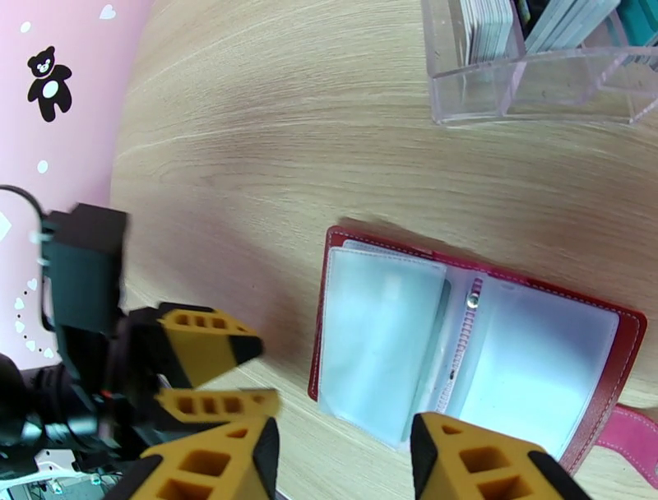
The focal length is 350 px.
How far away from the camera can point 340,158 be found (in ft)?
0.583

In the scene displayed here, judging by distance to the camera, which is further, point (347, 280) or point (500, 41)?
point (347, 280)

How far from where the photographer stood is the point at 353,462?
18.8cm

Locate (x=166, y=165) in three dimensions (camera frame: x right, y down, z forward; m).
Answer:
(-0.178, -0.095, 0.310)

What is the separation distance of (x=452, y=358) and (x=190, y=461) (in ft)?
0.364

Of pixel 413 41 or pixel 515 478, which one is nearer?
pixel 515 478

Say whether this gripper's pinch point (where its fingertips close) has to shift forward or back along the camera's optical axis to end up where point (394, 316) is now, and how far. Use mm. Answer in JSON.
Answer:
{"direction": "forward", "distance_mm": 63}

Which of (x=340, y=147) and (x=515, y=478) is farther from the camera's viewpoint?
(x=340, y=147)

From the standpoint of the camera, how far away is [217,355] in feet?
0.649

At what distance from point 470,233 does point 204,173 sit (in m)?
0.215

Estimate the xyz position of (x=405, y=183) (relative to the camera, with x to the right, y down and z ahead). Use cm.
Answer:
(3.0, -3.5, 15.6)

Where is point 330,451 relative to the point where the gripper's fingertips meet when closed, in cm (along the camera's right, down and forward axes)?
(-0.9, 7.6, 10.9)

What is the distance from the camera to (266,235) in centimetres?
21.7

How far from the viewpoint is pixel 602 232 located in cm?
10.3

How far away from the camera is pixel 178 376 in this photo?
196mm

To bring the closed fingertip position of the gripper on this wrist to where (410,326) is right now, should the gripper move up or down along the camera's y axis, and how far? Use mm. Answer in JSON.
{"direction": "up", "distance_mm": 19}

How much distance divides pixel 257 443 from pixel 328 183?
0.141m

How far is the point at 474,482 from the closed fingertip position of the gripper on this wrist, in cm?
4.3

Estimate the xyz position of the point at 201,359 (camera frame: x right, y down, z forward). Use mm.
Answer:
(-87, 62, 196)

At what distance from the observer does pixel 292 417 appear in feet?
0.712

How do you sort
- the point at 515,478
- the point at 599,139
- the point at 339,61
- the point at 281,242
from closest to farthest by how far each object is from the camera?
the point at 515,478 → the point at 599,139 → the point at 339,61 → the point at 281,242

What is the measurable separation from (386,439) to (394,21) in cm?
21.8

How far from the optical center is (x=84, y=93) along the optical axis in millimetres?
408

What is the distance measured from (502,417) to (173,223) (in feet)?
1.012

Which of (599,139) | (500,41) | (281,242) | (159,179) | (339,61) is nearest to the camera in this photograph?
(500,41)

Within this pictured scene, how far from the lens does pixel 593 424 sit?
0.103 metres

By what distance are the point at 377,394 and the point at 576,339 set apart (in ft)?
0.318
